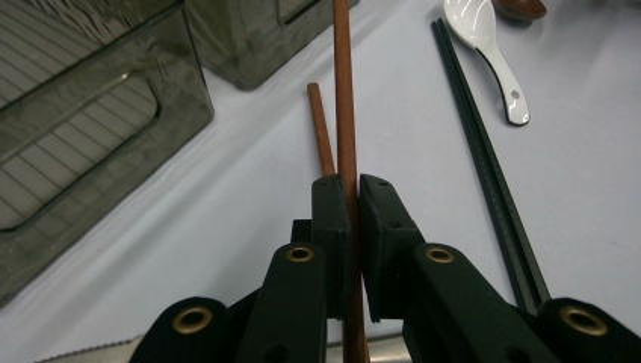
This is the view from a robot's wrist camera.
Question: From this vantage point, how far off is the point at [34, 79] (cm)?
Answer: 21.7 cm.

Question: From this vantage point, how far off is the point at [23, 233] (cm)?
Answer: 13.6 cm.

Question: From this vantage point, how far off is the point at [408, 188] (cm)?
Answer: 19.2 cm.

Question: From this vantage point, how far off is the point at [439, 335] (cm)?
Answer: 6.0 cm.

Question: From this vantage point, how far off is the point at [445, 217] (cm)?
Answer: 18.4 cm.

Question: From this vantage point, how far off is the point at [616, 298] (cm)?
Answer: 16.6 cm.

